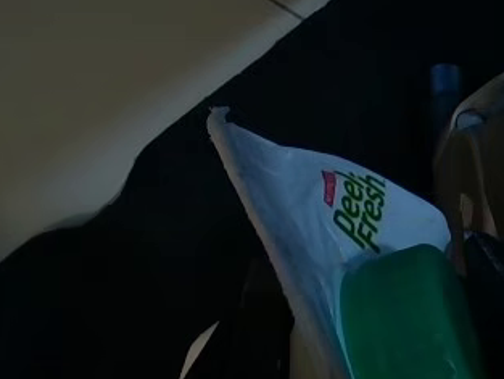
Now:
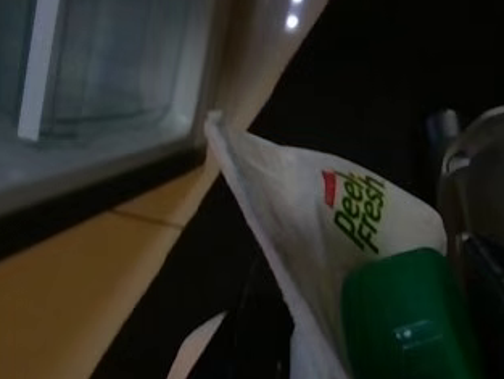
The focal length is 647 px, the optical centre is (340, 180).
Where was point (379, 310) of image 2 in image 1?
on the gripper
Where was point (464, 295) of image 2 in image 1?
on the gripper
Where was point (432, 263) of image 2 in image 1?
on the gripper
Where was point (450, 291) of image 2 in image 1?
on the gripper
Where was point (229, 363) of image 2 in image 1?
on the gripper
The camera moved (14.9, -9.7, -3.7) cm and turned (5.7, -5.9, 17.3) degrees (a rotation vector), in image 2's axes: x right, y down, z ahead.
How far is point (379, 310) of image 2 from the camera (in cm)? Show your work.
Match in image 1: it moves with the camera, so can't triangulate
Depth by eye ~ 8.5 cm
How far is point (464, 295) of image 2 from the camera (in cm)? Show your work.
Match in image 1: it moves with the camera, so can't triangulate
Depth by eye ~ 9.1 cm
